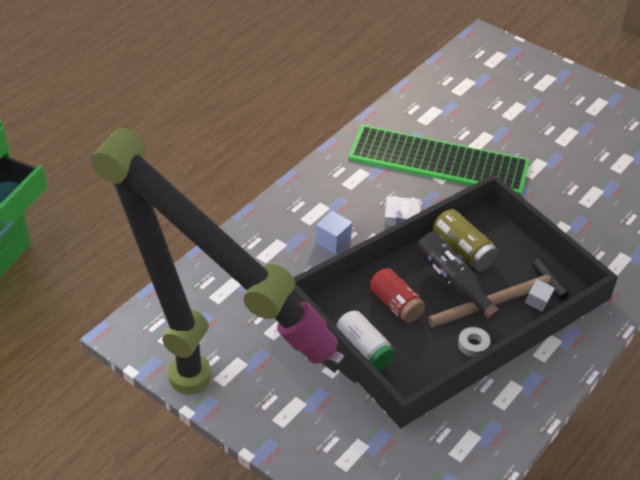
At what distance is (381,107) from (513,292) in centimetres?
71.6

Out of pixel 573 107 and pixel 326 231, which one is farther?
pixel 573 107

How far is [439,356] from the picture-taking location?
2.341m

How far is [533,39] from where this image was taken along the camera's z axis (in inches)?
172.63

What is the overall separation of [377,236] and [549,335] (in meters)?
0.433

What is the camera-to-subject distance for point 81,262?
349.8 cm

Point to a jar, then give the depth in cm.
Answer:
(465, 240), 248.9 cm

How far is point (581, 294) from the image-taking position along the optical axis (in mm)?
2375

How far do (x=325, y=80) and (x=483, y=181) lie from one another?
5.456 feet

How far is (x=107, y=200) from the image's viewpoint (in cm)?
369.5

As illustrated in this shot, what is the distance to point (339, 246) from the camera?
100.00 inches

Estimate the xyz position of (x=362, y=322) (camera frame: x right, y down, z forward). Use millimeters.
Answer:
(88, 172, 2315)

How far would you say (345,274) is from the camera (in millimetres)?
2484

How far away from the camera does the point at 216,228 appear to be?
1912 mm

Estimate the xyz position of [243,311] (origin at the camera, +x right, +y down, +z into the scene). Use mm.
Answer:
(-166, 156, 2419)

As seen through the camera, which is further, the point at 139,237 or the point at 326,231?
the point at 326,231

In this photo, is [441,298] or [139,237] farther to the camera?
[441,298]

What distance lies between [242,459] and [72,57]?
2.484 meters
